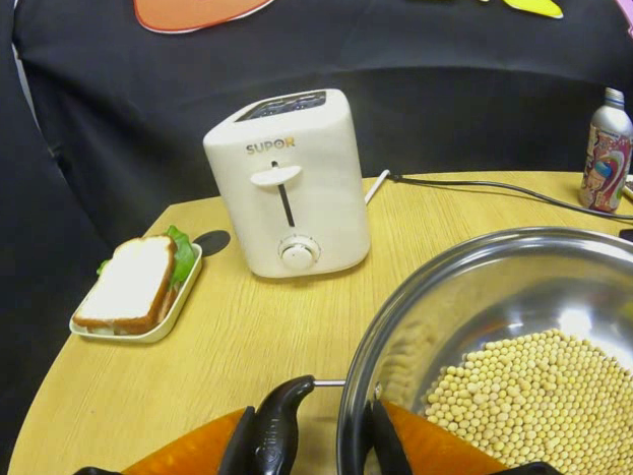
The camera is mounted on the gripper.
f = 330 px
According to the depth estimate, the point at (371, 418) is 0.120 m from the camera.
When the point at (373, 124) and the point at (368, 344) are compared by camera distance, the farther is the point at (373, 124).
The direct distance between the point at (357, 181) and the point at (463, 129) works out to 0.369 m.
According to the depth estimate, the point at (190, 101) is 0.474 m from the camera.
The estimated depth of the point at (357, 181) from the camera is 0.248 m.
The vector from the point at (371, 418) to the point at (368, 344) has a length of 0.044 m.
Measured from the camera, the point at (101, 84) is 0.426 m away.
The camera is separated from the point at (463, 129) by 0.493 m.
